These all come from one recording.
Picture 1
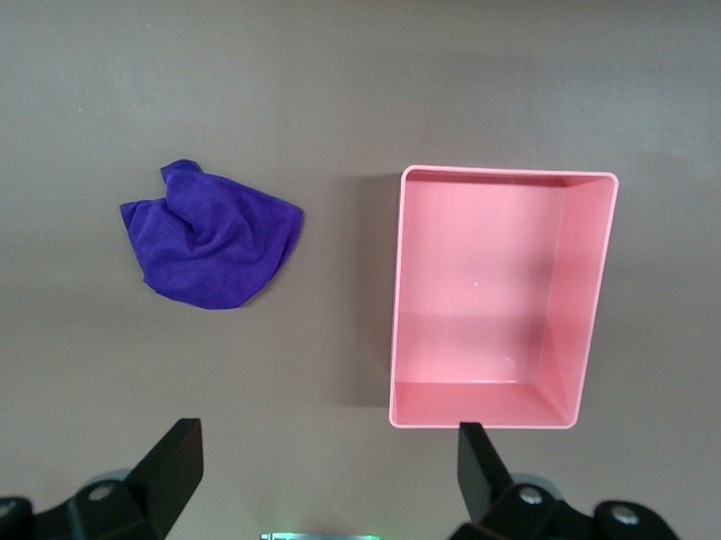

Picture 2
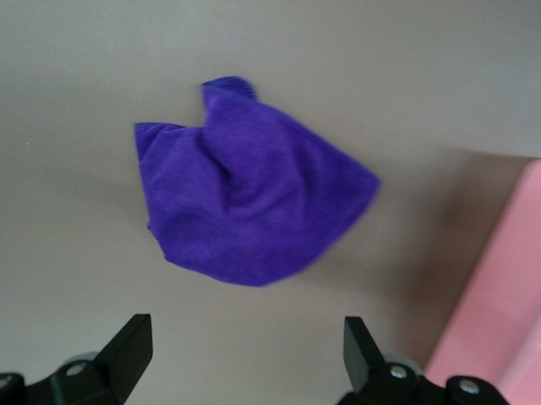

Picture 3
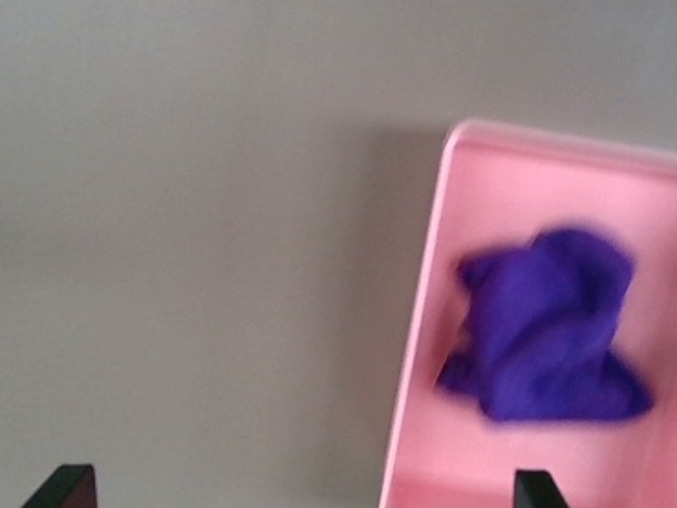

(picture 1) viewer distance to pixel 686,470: 69.3 cm.
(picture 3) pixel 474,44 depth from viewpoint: 51.4 cm.
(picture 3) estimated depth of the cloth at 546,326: 52.3 cm.
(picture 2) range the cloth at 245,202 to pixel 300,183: 5.4 cm.
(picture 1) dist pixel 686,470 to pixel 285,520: 64.9 cm.
